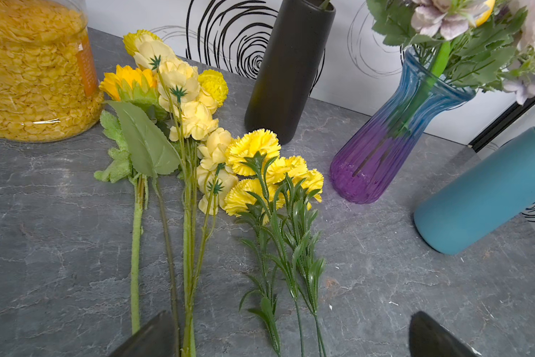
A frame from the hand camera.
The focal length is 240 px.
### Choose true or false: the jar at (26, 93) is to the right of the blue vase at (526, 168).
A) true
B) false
B)

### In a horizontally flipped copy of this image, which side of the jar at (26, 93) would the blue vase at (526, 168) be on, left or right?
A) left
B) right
A)

